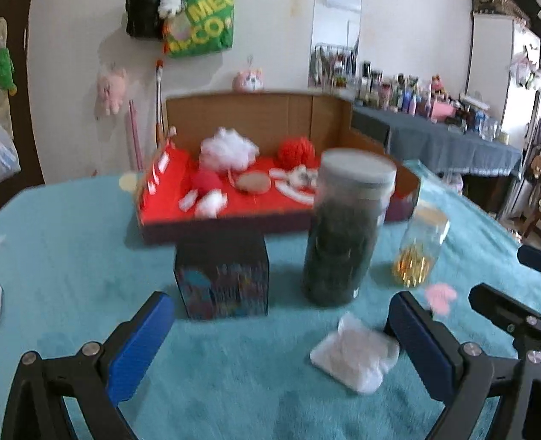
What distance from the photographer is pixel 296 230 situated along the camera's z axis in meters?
0.313

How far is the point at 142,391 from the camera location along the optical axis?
14.4cm

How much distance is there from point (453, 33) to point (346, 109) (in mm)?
1766

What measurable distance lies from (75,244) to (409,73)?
73.87 inches

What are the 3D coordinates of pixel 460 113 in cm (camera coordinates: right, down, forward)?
(117.0, -66.2, 121.4)

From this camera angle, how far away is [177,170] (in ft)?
1.325

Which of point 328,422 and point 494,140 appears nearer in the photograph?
point 328,422

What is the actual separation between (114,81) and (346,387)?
1.493 meters

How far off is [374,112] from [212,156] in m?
0.976

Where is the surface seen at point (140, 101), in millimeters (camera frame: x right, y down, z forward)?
(-718, -646, 1199)

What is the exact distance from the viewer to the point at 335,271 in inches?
7.83

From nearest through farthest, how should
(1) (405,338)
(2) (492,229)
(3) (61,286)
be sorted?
1. (1) (405,338)
2. (3) (61,286)
3. (2) (492,229)

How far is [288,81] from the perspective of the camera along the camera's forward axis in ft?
4.291

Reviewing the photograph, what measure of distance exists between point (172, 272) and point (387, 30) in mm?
1740

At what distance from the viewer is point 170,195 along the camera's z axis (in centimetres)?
34.5

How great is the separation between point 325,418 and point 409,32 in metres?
1.914

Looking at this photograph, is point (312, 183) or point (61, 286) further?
point (312, 183)

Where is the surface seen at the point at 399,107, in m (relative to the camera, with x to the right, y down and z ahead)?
(0.764, -0.668, 1.319)

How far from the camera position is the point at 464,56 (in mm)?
1282

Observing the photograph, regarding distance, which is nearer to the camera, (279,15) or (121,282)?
(121,282)

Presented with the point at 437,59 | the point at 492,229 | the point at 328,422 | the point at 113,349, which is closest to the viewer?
the point at 113,349

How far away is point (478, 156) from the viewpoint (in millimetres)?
980

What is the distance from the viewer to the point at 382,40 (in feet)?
4.008
